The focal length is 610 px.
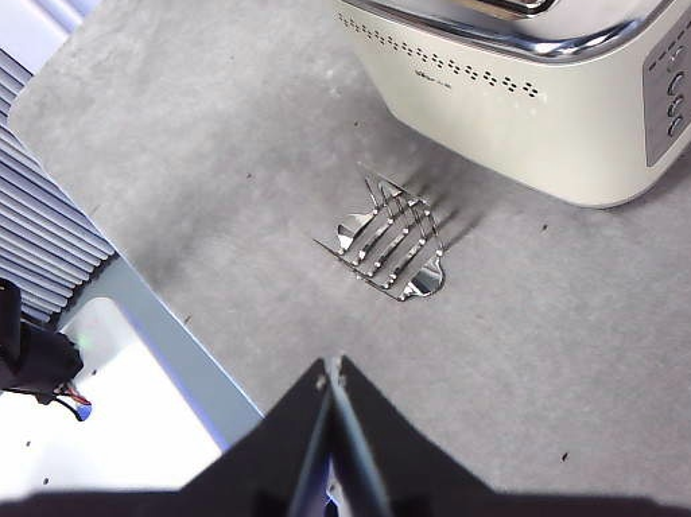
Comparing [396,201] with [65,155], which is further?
[65,155]

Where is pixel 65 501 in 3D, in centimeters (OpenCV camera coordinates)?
(-2.6, 2.3, 5.6)

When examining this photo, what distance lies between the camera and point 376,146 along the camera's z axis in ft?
1.828

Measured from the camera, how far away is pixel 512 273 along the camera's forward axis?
1.484ft

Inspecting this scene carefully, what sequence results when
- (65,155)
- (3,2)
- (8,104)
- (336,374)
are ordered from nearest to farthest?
(336,374)
(65,155)
(3,2)
(8,104)

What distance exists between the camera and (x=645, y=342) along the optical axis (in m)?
0.396

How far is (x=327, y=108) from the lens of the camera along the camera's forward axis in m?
0.603

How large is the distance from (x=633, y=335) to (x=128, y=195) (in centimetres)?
52.4

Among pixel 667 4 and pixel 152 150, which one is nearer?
pixel 667 4

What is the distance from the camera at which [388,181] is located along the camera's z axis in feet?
1.754

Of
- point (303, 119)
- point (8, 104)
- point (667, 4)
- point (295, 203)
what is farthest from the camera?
point (8, 104)

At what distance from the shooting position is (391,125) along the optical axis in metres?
0.559

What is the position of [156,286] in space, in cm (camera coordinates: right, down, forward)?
(-18.7, 2.7, 60.0)

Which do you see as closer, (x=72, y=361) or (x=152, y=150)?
(x=72, y=361)

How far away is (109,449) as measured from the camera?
54.1 cm

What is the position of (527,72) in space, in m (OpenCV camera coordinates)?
(0.096, -0.099, 0.325)

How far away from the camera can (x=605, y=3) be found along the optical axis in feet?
0.984

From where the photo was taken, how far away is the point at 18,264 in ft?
5.231

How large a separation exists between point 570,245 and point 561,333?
6.6 cm

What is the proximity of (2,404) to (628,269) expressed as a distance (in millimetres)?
599

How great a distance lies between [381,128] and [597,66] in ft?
0.897

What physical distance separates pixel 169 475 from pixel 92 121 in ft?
1.552

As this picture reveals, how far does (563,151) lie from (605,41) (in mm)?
92
